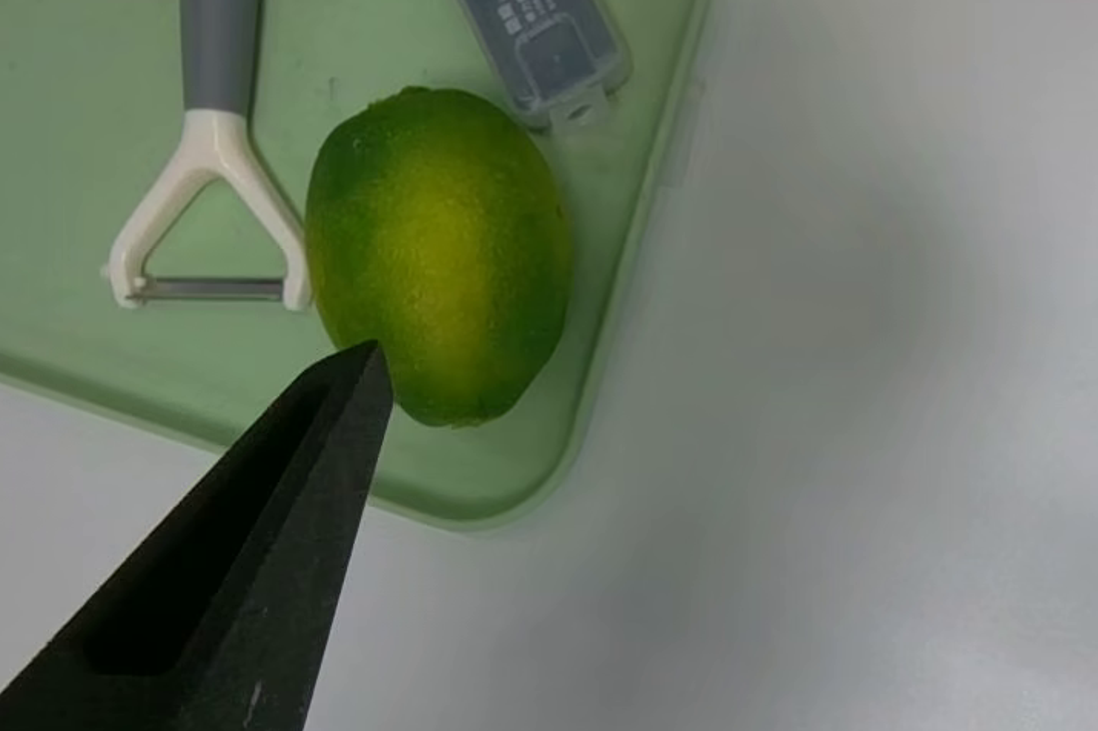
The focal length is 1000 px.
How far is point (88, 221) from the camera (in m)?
0.314
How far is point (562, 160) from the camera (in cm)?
28.7
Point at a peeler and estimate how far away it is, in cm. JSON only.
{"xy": [212, 122], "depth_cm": 29.2}
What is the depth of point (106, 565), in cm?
31.1
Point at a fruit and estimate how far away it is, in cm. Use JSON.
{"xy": [436, 229], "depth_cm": 22.8}
